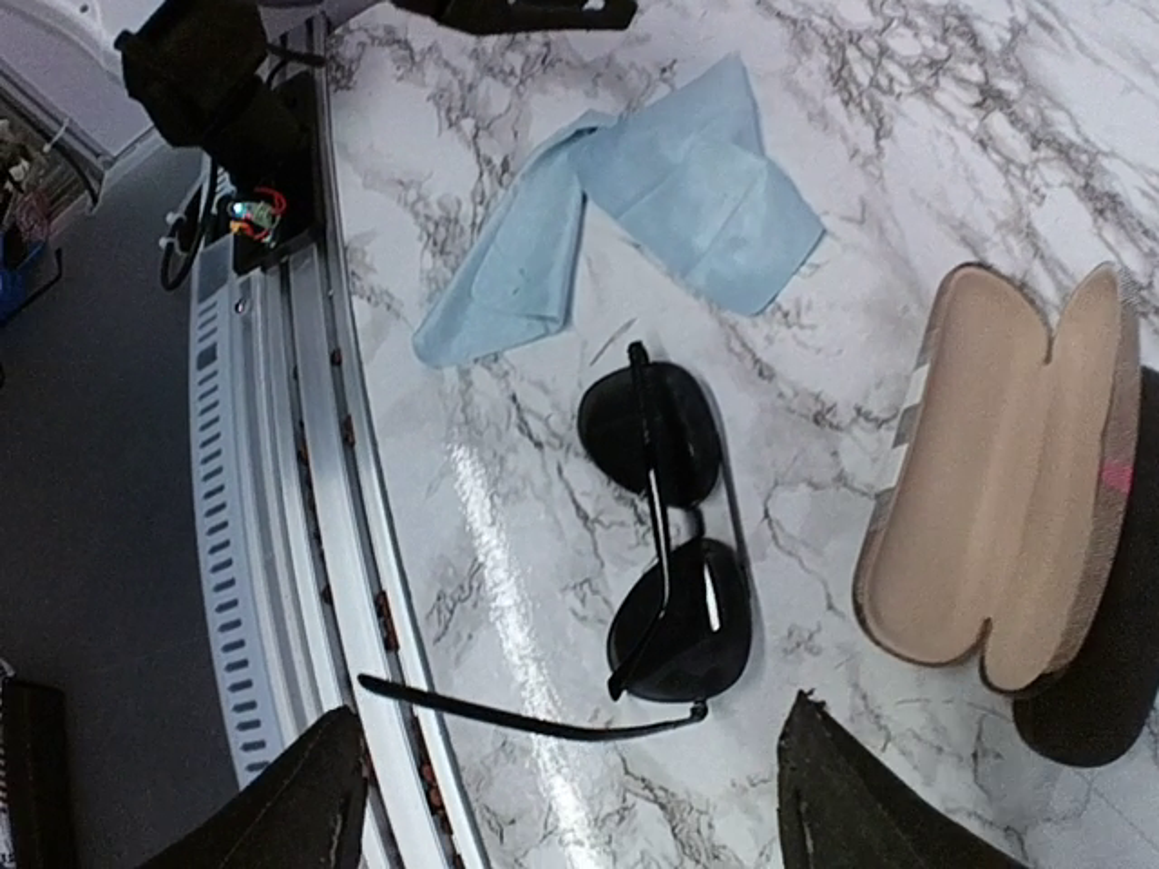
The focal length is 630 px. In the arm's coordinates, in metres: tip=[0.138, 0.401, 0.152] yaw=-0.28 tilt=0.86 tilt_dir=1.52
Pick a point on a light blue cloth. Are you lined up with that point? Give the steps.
Light blue cloth: at (681, 172)
Going straight down, the gripper lands at: (660, 699)
Gap right in the picture ≈ 0.028 m
Gap up in the picture ≈ 0.240 m
Picture right, in the arm's axes = (cos(yaw), sin(yaw)) = (cos(-0.28), sin(-0.28)) = (0.961, -0.276)
Picture up, in the arm's axes = (-sin(yaw), cos(yaw)) = (0.276, 0.961)
Move = gap right × picture right + gap up × picture up = 0.028 × (0.961, -0.276) + 0.240 × (0.276, 0.961) = (0.093, 0.223) m
Target = tip + move = (0.138, 0.401) + (0.093, 0.223) = (0.231, 0.624) m
Distance to move = √(0.093² + 0.223²) = 0.242 m
Lined up (within 0.02 m)? 0.242 ≥ 0.02, so no
